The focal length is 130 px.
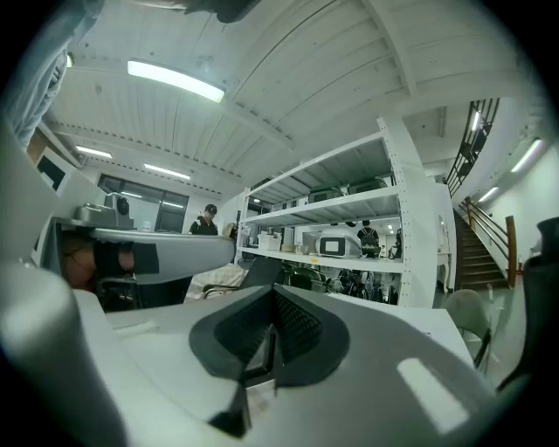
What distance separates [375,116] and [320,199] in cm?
158.0

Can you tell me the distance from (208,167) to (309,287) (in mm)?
3367

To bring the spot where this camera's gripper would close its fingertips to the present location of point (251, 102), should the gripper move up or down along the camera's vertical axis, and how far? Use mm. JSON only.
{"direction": "up", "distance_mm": 1632}

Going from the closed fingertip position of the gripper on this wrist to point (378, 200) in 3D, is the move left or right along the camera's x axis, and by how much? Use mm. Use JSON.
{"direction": "right", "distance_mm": 696}

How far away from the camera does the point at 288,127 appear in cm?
177.6

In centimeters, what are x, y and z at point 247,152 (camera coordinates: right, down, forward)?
(-62.6, -138.9, 244.7)

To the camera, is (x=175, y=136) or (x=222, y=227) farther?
(x=222, y=227)

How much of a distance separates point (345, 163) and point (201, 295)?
1.910m

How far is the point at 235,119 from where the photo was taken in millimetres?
1469

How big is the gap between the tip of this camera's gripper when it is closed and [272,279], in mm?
839

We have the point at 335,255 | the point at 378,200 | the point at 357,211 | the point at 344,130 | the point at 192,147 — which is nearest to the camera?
the point at 378,200

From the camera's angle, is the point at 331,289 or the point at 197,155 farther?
the point at 197,155

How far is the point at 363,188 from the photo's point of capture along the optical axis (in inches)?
34.97

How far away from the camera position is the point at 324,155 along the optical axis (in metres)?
1.002

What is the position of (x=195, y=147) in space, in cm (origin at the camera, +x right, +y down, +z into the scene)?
(-174.6, -153.0, 227.5)

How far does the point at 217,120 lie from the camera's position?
64.92 inches

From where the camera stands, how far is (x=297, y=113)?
1514 millimetres

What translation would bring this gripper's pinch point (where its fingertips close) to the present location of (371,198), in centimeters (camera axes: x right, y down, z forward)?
(56.5, -18.7, 58.0)

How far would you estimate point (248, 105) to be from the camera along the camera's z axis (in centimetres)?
141.9

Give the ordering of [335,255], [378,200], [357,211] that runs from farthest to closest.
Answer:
[357,211] > [335,255] > [378,200]

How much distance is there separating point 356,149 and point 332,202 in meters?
0.485

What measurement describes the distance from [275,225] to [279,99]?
179.7 centimetres

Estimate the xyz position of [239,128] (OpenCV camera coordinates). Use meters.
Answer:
(-0.637, -1.515, 1.854)

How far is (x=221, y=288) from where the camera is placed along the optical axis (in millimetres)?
1097

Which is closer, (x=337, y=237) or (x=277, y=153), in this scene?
(x=337, y=237)

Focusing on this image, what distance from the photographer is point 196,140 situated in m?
2.077

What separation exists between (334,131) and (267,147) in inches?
47.70
